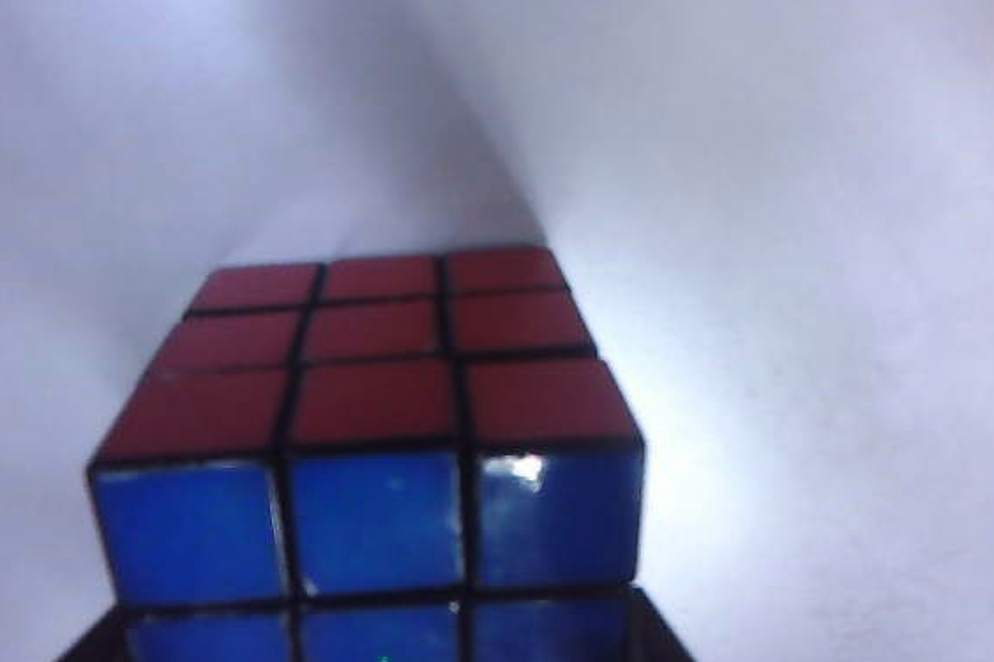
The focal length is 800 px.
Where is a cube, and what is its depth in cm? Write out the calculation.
Position in the image: (375, 473)
Edge pixels: (368, 365), (380, 590)
Size in the image = sqrt((380 - 368)**2 + (590 - 365)**2) = 225 px
Real size ~ 2.6 cm
Depth = focal length * real size / size in the image = 800 * 2.6 / 225 = 9.2 cm
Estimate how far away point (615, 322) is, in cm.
14.2
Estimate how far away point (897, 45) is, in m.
0.127
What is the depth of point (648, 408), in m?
0.149
